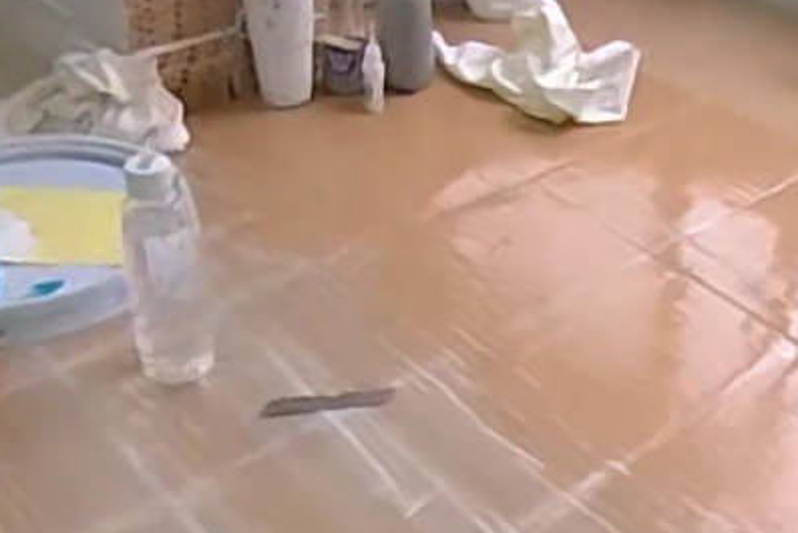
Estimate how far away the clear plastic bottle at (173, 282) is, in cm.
91.7
